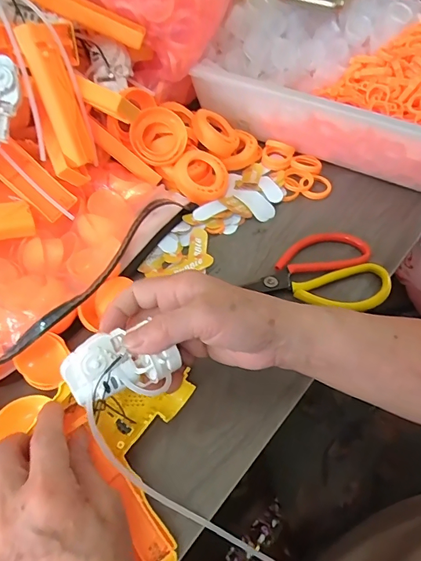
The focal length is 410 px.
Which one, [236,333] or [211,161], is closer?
[236,333]

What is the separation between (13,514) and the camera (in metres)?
0.200

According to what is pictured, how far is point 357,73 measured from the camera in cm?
45.6

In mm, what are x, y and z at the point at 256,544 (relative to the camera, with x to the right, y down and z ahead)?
(50, 290, 454)

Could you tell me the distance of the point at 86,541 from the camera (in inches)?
7.91

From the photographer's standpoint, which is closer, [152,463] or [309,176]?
[152,463]

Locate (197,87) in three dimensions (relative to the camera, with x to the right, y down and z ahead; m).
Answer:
(-0.015, -0.224, 0.478)

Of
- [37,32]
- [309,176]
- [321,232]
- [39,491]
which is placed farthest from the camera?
[309,176]

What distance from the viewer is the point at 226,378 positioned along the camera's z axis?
0.326 m

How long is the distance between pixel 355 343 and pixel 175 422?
0.455 feet

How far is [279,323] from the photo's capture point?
26.1cm

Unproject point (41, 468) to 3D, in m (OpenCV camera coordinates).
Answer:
(-0.087, 0.097, 0.212)

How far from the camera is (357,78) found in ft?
1.490

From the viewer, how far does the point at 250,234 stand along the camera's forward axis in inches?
16.56

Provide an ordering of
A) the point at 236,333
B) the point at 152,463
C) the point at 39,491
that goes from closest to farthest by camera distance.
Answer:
the point at 39,491
the point at 236,333
the point at 152,463

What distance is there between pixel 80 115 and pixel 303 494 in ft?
1.400

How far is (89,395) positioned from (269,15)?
475 mm

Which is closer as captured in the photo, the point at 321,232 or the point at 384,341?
the point at 384,341

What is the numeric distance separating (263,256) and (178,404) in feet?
0.564

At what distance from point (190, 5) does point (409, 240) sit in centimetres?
31.3

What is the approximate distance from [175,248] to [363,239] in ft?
0.603

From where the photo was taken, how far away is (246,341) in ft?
0.846

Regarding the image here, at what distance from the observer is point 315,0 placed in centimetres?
44.3
